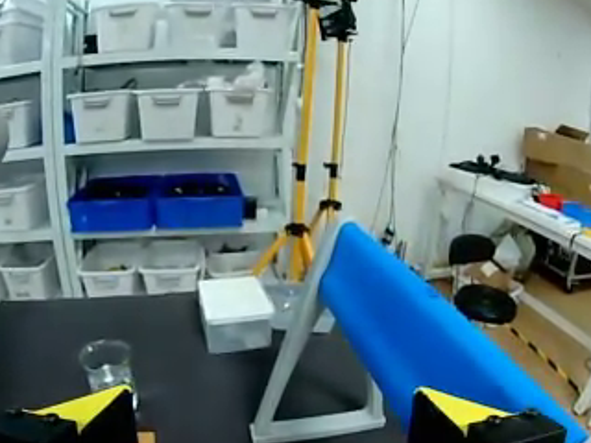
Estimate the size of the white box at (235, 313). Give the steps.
Real size ≈ 10.5 cm
Edge pixels: (202, 318), (272, 309)
Size in the image = √((272 - 202)² + (318 - 309)²) = 71 px
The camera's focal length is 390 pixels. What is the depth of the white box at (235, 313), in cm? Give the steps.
Depth = focal length · real size / size in the image = 390 · 10.5 / 71 = 57.7 cm
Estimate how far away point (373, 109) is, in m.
2.386
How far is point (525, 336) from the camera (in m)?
1.949
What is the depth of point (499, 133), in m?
2.679
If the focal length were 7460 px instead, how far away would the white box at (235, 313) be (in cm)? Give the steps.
Depth = focal length · real size / size in the image = 7460 · 10.5 / 71 = 1103.2 cm
